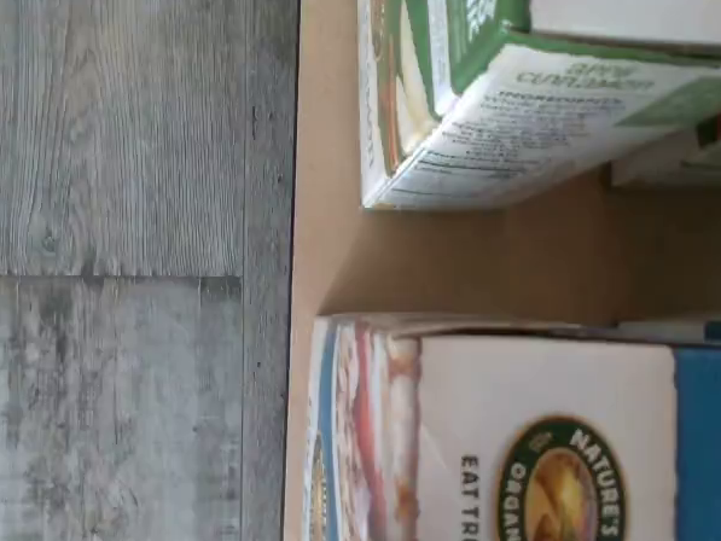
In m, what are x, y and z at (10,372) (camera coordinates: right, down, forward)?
(-0.181, 0.053, 0.379)

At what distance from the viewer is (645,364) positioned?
11.8cm

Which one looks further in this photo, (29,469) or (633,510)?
(29,469)

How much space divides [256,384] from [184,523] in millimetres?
81

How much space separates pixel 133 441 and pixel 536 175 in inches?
10.26

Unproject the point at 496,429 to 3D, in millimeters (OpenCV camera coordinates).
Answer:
(21, 25, 112)

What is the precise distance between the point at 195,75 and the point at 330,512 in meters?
0.272

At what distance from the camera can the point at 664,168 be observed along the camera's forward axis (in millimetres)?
281

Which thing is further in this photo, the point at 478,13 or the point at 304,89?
the point at 304,89

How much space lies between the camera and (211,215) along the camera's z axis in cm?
39.3

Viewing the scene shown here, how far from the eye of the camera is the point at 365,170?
0.975 feet

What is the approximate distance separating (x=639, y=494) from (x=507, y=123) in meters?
0.085

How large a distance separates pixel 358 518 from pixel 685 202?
237mm

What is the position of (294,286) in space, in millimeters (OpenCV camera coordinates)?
(-29, 7, 317)

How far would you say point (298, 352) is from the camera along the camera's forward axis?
0.314 metres

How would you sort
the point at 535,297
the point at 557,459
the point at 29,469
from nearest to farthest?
the point at 557,459, the point at 535,297, the point at 29,469

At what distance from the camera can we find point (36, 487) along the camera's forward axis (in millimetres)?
376

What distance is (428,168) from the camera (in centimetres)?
22.0

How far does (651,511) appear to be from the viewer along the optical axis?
0.379 ft

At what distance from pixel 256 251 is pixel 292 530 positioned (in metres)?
0.150

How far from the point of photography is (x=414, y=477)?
10.9 centimetres

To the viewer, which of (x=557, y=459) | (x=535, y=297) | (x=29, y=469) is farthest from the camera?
(x=29, y=469)
